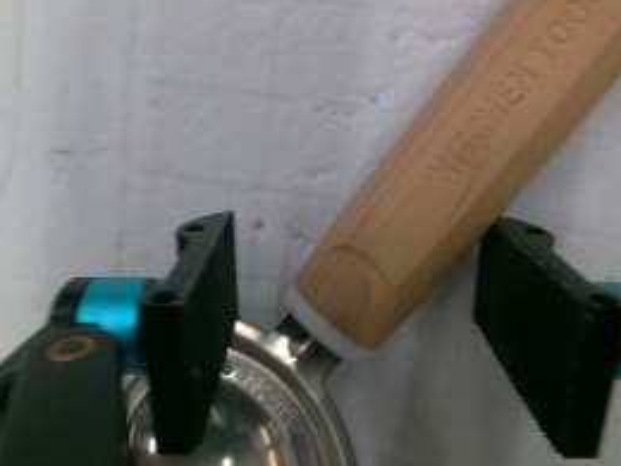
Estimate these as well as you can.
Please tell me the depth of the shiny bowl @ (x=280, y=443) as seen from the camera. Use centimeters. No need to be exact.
Approximately 10 centimeters.
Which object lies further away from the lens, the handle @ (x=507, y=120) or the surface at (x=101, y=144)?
The surface at (x=101, y=144) sits farther back.
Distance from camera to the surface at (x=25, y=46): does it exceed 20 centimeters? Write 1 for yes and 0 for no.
0
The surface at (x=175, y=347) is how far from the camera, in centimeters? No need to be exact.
7 centimeters from the camera.
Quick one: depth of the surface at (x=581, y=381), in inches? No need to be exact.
3 inches.
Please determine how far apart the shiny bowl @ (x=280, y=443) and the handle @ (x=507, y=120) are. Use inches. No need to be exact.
~3 inches
